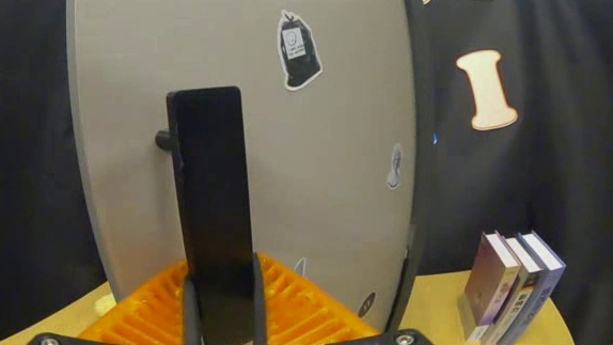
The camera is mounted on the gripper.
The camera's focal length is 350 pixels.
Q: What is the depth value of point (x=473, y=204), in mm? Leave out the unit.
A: 1010
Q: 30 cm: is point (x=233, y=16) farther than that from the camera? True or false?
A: False
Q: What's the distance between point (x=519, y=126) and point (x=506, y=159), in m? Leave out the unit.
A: 0.122
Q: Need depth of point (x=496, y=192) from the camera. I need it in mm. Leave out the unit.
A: 997
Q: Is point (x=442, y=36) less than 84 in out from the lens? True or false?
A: True
